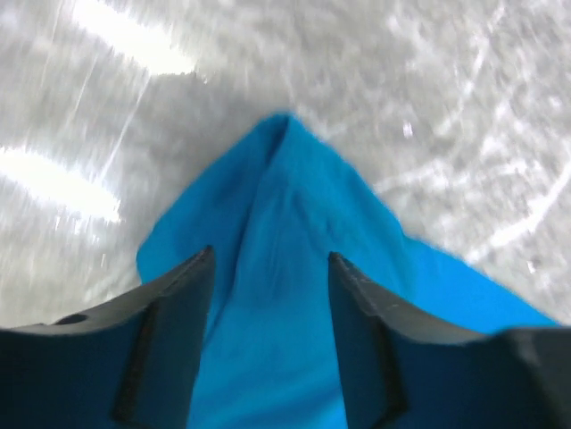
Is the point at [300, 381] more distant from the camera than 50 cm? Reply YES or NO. NO.
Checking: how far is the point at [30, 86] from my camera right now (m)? 0.15 m.
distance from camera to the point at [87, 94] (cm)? 16 cm.
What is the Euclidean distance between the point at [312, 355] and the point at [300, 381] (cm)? 2 cm.
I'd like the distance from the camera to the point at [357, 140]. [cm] 21 cm.
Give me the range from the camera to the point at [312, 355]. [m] 0.23 m.
